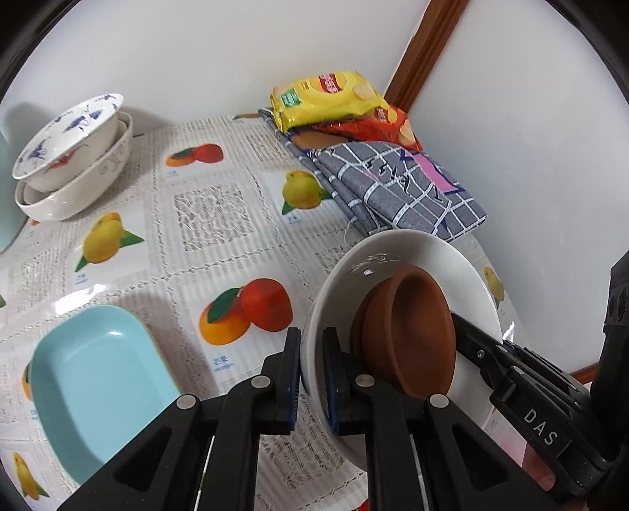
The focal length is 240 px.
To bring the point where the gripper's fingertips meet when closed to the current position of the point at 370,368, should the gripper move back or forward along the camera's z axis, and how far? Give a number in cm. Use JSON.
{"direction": "back", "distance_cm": 3.0}

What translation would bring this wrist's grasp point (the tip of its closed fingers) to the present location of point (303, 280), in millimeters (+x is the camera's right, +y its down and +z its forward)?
(-7, -28, 105)

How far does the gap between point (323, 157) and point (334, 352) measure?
0.845 ft

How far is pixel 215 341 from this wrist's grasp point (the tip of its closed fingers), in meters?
0.099

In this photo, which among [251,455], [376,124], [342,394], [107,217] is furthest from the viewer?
[376,124]

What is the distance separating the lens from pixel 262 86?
34.5cm

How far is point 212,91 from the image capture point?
1.003ft

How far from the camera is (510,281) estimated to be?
41.2 centimetres

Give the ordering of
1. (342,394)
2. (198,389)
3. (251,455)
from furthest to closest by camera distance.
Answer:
(198,389), (342,394), (251,455)

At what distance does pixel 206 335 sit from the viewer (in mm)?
185

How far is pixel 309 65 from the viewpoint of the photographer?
1.117ft

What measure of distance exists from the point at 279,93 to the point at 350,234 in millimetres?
265

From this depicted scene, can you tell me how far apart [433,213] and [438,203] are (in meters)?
0.040

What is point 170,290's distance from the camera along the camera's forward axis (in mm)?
193

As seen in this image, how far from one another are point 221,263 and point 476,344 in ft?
0.711

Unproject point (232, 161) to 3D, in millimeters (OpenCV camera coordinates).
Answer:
(-107, -152, 291)

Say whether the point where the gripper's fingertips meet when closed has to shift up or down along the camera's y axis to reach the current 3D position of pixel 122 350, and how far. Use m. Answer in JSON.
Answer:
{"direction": "down", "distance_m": 0.027}

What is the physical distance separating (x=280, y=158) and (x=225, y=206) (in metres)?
0.123

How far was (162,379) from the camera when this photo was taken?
137 mm

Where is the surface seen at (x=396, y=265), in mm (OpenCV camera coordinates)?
(48, -5, 131)

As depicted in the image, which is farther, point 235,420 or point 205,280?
point 205,280

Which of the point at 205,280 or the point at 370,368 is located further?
the point at 205,280

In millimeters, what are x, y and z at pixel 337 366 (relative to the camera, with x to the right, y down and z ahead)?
(10, 34, 84)

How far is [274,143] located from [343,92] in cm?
14.1

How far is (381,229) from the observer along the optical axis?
0.275 m

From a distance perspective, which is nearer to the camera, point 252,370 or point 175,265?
point 252,370

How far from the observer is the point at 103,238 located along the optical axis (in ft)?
0.609
